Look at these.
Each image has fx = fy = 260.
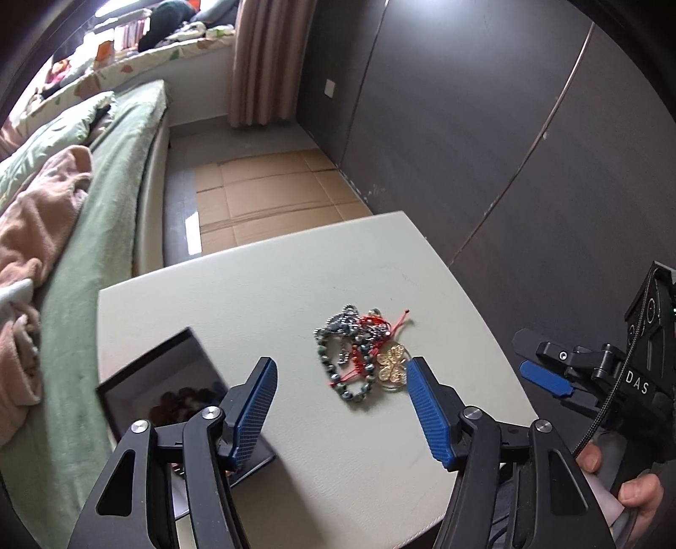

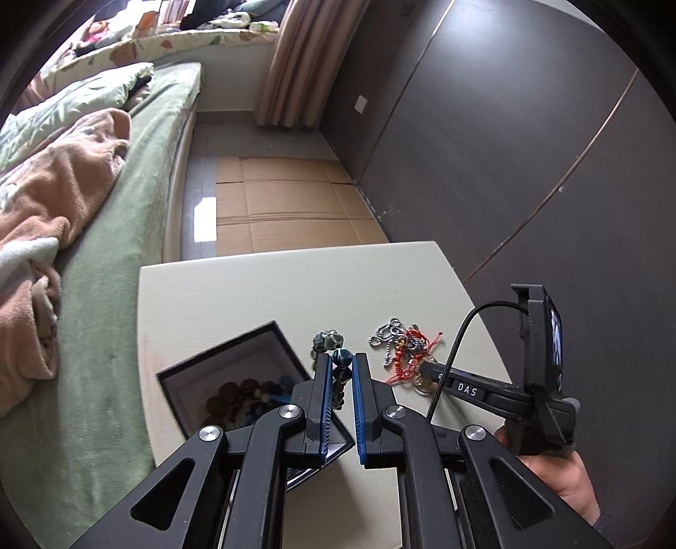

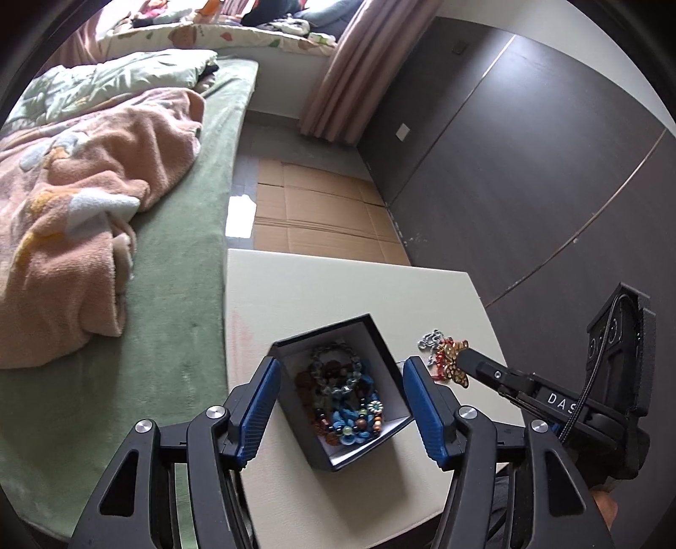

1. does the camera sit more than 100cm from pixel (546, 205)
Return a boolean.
false
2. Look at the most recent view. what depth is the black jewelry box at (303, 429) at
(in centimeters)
18.9cm
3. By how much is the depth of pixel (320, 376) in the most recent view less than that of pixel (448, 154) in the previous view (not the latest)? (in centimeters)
47.6cm
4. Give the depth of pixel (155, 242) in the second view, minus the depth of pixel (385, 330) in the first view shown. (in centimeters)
6.5cm
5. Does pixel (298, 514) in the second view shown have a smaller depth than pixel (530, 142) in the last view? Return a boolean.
true
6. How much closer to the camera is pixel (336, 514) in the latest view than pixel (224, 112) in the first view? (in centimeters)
102.4cm
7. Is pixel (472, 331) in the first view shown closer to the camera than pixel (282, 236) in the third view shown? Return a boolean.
true
